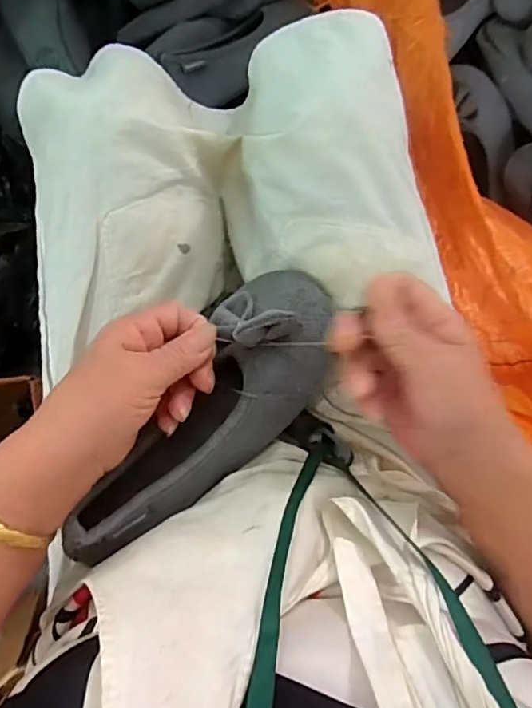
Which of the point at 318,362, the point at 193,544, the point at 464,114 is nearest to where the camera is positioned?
the point at 193,544

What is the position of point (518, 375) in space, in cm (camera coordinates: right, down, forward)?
(37.3, 3.1, 80.5)

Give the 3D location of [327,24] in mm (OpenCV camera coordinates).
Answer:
(45, -244, 391)

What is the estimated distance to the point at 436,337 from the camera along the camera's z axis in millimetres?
323

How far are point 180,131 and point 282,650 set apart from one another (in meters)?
0.332

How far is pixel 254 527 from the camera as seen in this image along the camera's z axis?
11.70 inches

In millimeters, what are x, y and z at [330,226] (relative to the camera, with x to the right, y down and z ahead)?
(45, -90, 376)

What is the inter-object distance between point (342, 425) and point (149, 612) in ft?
0.675

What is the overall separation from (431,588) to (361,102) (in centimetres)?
31.2

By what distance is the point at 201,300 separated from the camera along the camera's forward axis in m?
0.411

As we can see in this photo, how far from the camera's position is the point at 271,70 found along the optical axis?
0.403 meters

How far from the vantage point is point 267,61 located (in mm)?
411

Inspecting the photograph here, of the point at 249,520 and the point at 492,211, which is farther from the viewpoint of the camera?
the point at 492,211

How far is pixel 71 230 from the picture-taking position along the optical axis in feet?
1.233

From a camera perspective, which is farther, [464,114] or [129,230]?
[464,114]

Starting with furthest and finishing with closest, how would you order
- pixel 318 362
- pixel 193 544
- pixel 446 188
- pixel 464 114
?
pixel 464 114 > pixel 446 188 > pixel 318 362 > pixel 193 544

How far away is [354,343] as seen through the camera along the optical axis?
321 millimetres

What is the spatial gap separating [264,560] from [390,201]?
0.252 meters

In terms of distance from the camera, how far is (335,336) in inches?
12.64

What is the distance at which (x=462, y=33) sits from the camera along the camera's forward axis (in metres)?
0.679

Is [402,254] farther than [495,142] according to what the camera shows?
No

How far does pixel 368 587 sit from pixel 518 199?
0.596m

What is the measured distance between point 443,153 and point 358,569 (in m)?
0.465
